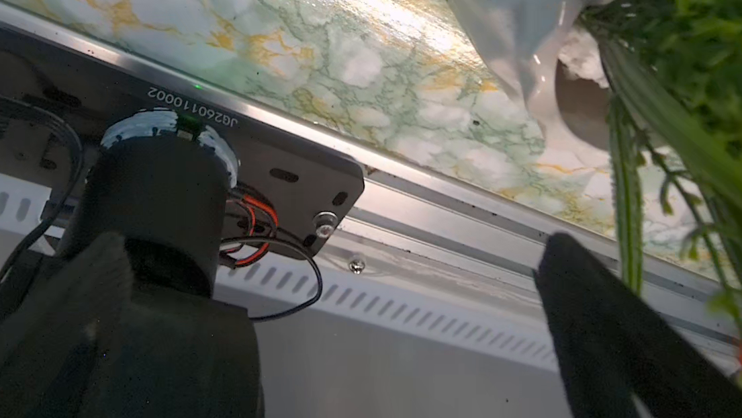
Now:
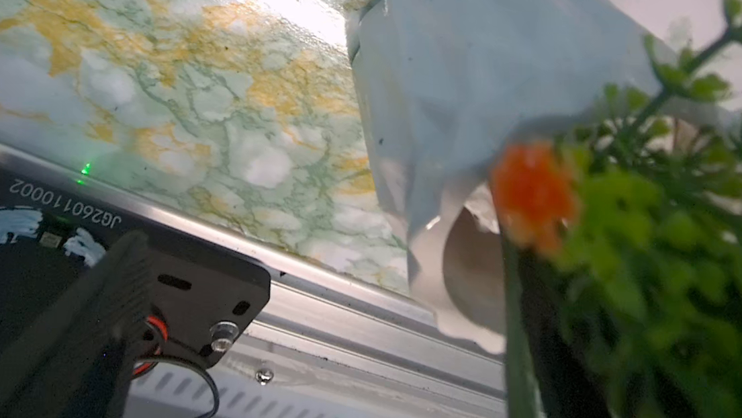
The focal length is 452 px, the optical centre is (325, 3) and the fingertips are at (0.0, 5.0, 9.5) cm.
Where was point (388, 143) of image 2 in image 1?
out of view
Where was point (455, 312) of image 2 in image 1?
[565, 129]
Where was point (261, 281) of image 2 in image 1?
[356, 174]
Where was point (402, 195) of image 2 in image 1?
[512, 35]
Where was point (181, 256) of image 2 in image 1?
[290, 150]
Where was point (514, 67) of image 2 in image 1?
out of view
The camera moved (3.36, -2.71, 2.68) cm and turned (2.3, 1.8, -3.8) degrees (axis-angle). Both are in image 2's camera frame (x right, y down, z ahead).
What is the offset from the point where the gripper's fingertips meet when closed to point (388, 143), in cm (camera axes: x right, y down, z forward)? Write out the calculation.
Match in image 1: out of view, so can't triangulate
Depth ≈ 11.7 cm
Right of the camera ≈ 1.6 cm
Down from the camera ≈ 3.4 cm
Offset = (right, down, depth) − fingertips = (1.6, 3.4, 11.7) − (0.0, 5.0, 9.5) = (1.6, -1.6, 2.2) cm
Between the fingers? no
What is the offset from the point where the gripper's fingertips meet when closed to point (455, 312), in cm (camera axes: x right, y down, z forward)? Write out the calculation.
Match in image 1: (565, 129)
Lens distortion: small
Corrected for the turn = (565, 129) rotated by (-2.3, -1.8, 3.8) degrees = (541, 162)
Disparity in y = 162 − 312 = -150 px
Pixels from centre = 162 − 3 = 159 px
Depth = (focal length × move down − pixels from centre × move ahead) ÷ disparity = (452 × (-2.71) − 159 × 2.68) ÷ (-150) = (-1224.92 − 426.12) ÷ (-150) = -1651.04 ÷ (-150) = 11.0 cm
Right of the camera ≈ 3.2 cm
Down from the camera ≈ 7.1 cm
Offset = (right, down, depth) − fingertips = (3.2, 7.1, 11.0) − (0.0, 5.0, 9.5) = (3.2, 2.1, 1.5) cm
Between the fingers? no
